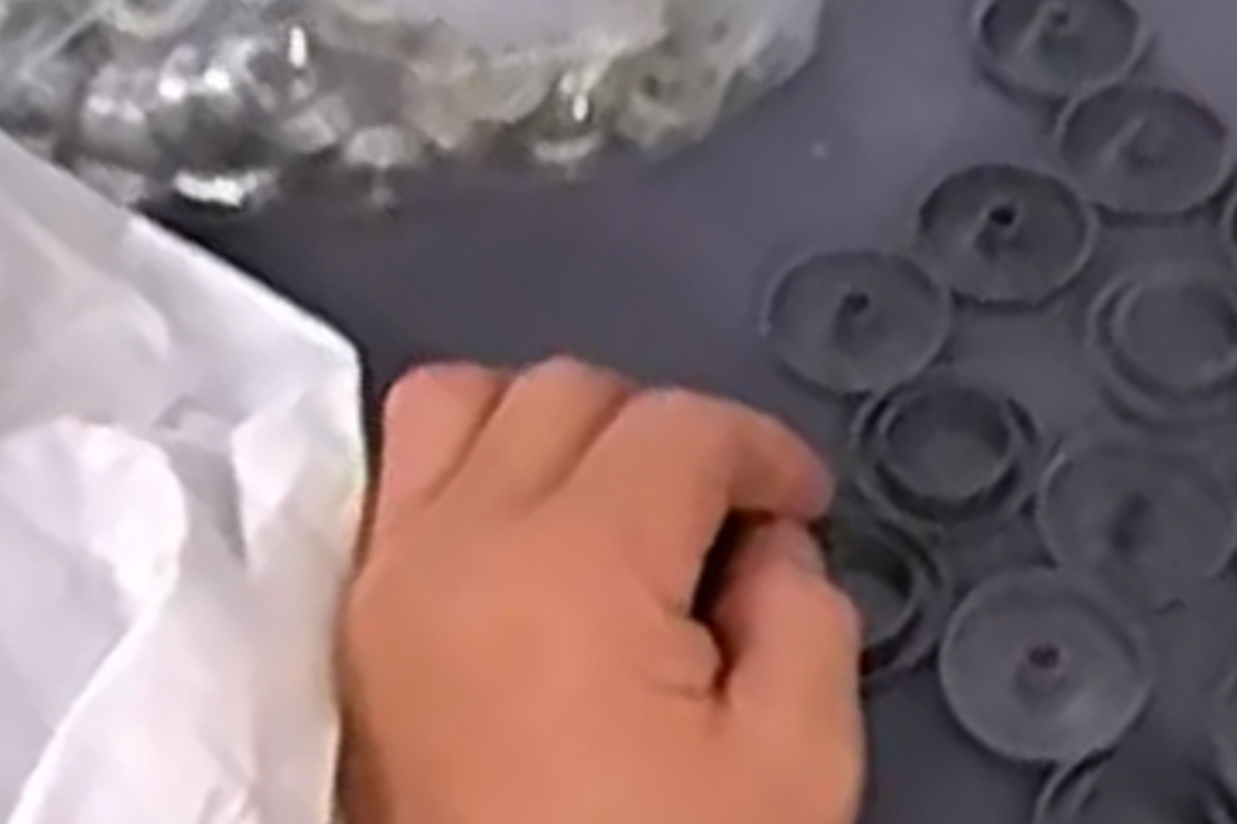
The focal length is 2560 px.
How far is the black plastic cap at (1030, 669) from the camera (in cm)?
41.9
